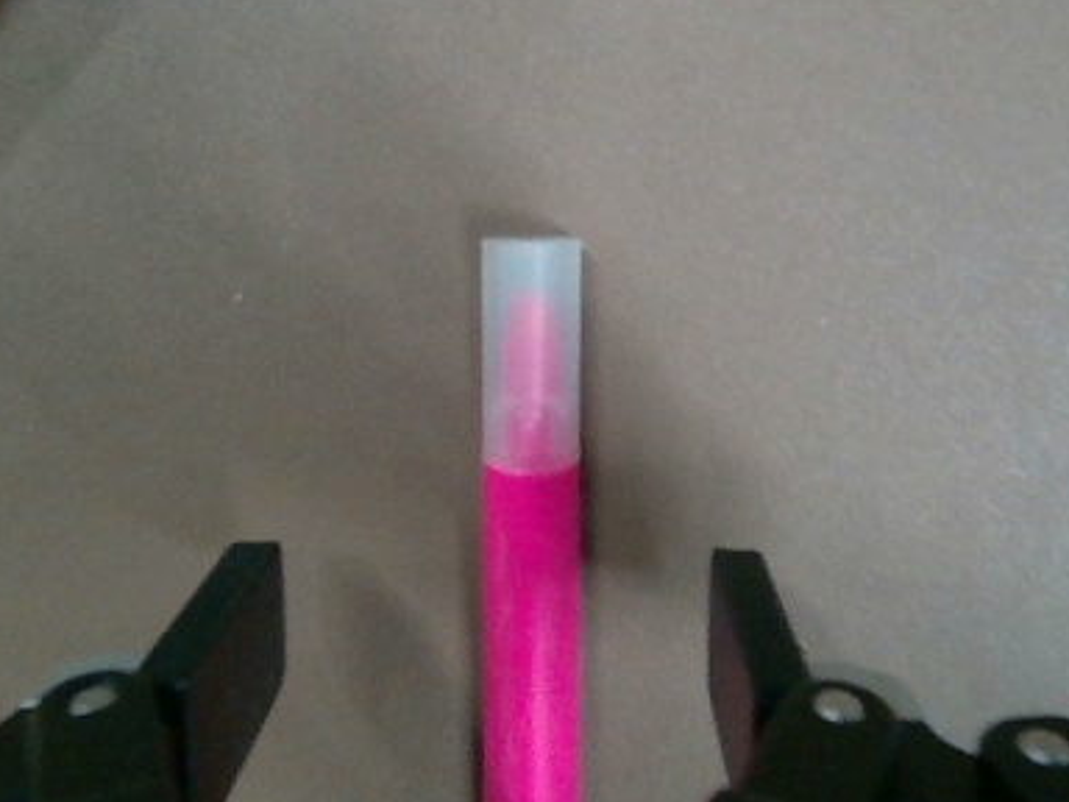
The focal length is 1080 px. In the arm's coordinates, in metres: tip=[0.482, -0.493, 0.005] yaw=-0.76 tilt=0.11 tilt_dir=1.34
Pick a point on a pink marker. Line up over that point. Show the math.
Pink marker: pixel (530, 636)
Going straight down, the gripper lands at: (494, 650)
Gap right in the picture: about 0.006 m
Gap up in the picture: about 0.003 m
Picture right, in the arm's axes = (cos(yaw), sin(yaw)) = (cos(-0.76), sin(-0.76)) = (0.725, -0.689)
Picture up, in the arm's axes = (-sin(yaw), cos(yaw)) = (0.689, 0.725)
Move = gap right * picture right + gap up * picture up = 0.006 * (0.725, -0.689) + 0.003 * (0.689, 0.725) = (0.006, -0.002) m
Goal = tip + move = (0.482, -0.493) + (0.006, -0.002) = (0.488, -0.495) m
Length of the move = sqrt(0.006^2 + (-0.002)^2) = 0.006 m
Lined up already (within 0.02 m)? 0.006 < 0.02, so yes
